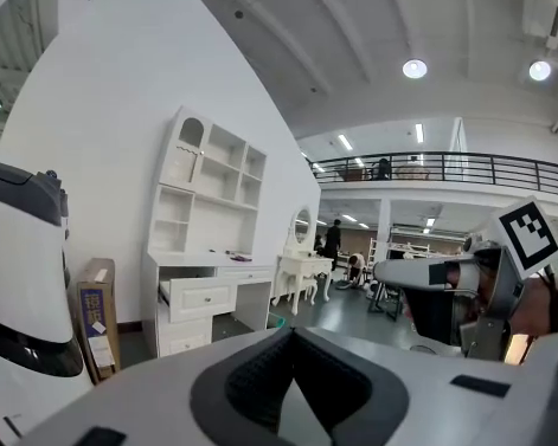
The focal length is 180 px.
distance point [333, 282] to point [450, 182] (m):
3.74
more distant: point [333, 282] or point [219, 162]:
point [333, 282]
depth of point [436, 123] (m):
3.98
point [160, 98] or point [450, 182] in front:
point [160, 98]
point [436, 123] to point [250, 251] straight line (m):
6.42
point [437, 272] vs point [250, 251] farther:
point [250, 251]
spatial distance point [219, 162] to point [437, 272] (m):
1.65
